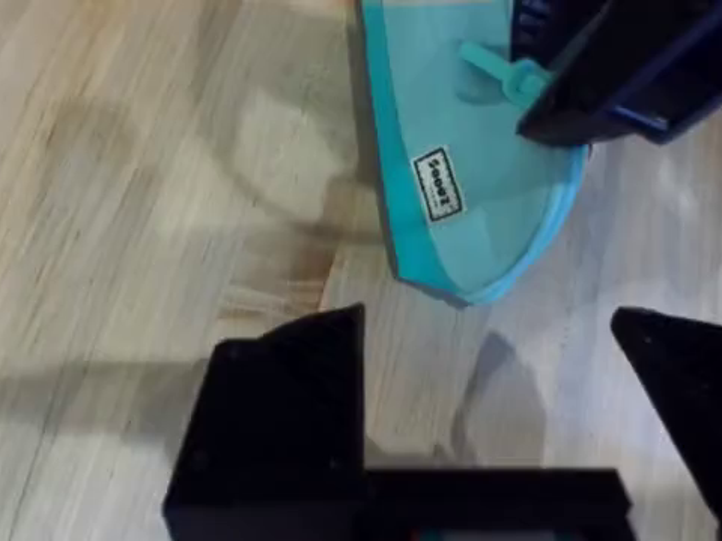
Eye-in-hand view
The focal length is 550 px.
Out of the spot at [221, 404] and the spot at [485, 417], closest to the camera is the spot at [221, 404].
The depth at the spot at [536, 511] is 10.2 centimetres.
Looking through the camera, the spot at [184, 163] is about 27.5 centimetres away.
